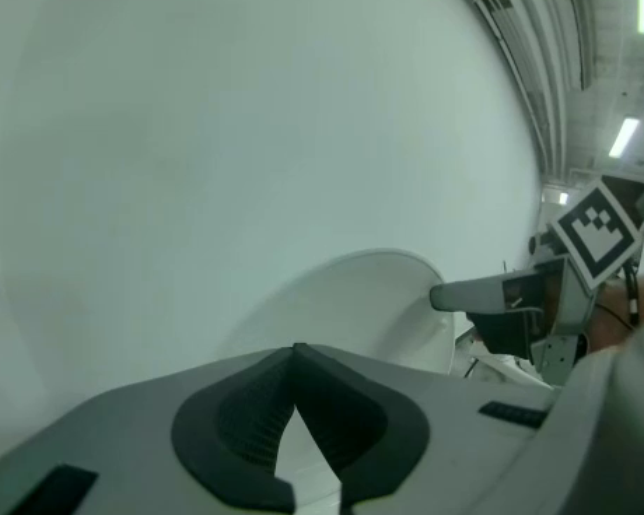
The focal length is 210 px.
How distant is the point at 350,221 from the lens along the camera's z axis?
0.358 meters

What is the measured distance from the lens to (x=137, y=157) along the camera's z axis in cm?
17.8

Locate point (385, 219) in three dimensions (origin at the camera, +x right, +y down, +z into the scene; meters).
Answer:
(0.123, -0.072, 0.400)

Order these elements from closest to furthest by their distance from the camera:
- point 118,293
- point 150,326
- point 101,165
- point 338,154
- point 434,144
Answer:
point 101,165
point 118,293
point 150,326
point 338,154
point 434,144

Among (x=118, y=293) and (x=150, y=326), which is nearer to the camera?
(x=118, y=293)

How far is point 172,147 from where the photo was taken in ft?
0.649

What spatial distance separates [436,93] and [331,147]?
1.262 ft

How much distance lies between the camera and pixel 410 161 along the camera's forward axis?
0.408 m

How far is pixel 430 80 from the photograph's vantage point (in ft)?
1.343

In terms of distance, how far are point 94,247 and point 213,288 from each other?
0.169 meters

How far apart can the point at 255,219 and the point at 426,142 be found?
1.366 feet

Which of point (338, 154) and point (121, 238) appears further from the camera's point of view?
point (338, 154)

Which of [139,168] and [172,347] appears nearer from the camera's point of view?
[139,168]

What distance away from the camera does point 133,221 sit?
19.4 cm

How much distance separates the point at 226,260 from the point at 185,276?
5.9cm

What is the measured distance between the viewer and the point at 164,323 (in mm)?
239

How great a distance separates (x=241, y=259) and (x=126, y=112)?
0.811ft

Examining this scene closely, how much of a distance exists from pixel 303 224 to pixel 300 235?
0.017 metres

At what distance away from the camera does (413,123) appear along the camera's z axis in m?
0.396

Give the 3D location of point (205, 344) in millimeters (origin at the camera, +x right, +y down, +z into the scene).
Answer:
(-172, 136, 277)

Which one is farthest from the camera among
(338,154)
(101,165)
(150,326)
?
(338,154)

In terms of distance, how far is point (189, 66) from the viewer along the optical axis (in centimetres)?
17.8

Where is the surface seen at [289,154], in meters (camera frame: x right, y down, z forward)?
(-0.044, -0.147, 0.278)
